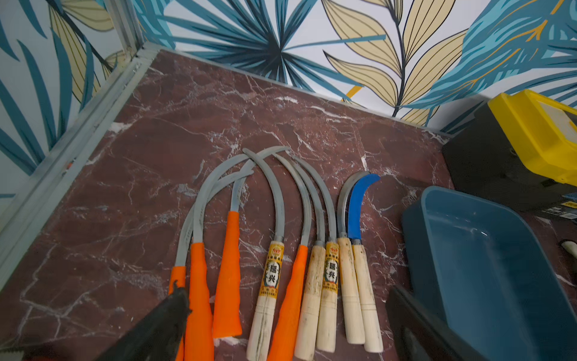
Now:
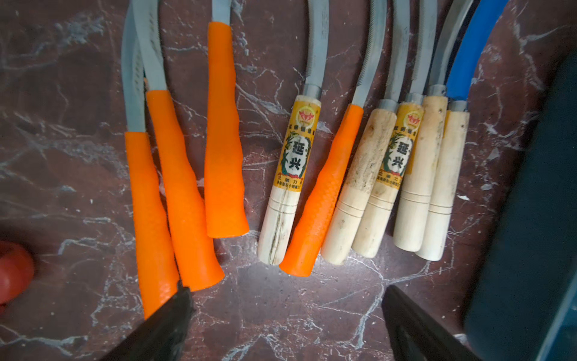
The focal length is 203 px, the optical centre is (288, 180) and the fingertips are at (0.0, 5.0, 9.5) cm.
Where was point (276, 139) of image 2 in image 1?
[260, 267]
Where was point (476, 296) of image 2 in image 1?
out of view
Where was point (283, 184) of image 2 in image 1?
[265, 293]
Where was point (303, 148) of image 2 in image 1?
[276, 268]
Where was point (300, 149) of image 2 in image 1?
[274, 270]
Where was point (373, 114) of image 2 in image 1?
[313, 249]
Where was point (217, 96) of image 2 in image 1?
[229, 244]
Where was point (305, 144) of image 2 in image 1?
[277, 266]
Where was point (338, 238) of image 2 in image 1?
[305, 334]
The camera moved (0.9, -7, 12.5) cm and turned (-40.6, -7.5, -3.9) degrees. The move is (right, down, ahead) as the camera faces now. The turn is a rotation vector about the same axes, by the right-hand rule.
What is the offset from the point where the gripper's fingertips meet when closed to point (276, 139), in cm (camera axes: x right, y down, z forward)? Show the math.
Same point in image 1: (260, 267)
Lens distortion: small, but non-square pixels can throw off triangulation
Depth by eye ≈ 17.2 cm
Right of the camera ≈ -1.0 cm
Down from the camera ≈ -3.3 cm
From the fingertips = (right, down, depth) − fingertips = (-1.0, -3.3, 17.2) − (0.0, 5.0, 9.5) = (-1.0, -8.3, 7.7) cm
Would the fingertips close on that exact spot? no
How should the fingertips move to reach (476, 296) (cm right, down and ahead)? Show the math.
Same point in image 1: out of view, so can't triangulate
Depth by eye ≈ 22.3 cm
Right of the camera ≈ 20.8 cm
Down from the camera ≈ 12.0 cm
From the fingertips = (right, down, depth) − fingertips = (20.8, 12.0, 22.3) − (0.0, 5.0, 9.5) = (20.8, 7.0, 12.8) cm
Would the fingertips close on that exact spot? no
